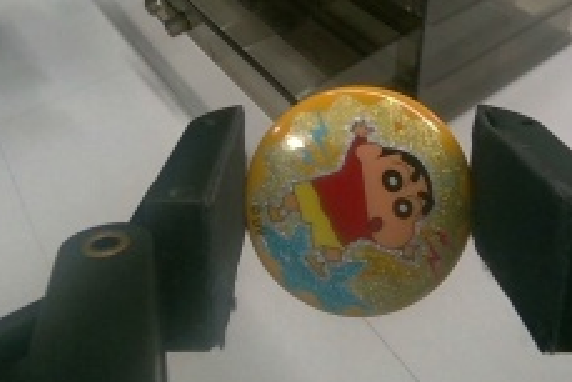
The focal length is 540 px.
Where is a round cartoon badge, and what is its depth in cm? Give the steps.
Position in the image: (358, 178)
Edge pixels: (358, 88), (358, 315)
Span in the image = 315 - 88 = 227 px
Actual span ≈ 3.8 cm
Depth = focal length · actual span / span in the image = 540 · 3.8 / 227 = 9.0 cm
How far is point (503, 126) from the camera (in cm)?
9.1
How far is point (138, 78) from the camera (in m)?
0.317
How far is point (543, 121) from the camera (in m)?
0.269
